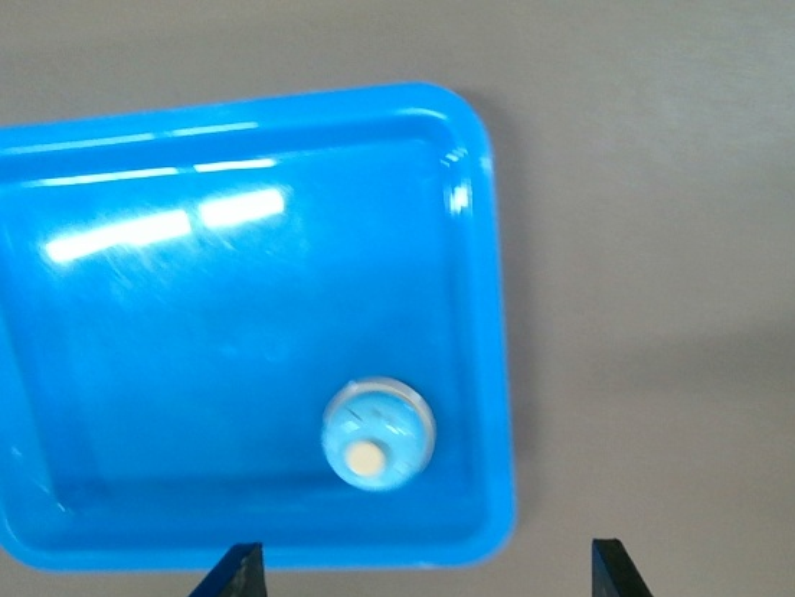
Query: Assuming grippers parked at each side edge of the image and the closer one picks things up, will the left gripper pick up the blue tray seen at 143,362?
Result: Yes.
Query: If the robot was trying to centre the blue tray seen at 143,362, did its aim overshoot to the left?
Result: No.
